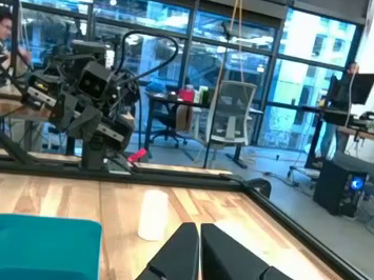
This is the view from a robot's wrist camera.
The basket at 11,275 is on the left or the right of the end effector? left
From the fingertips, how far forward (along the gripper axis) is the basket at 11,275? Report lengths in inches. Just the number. 9.2
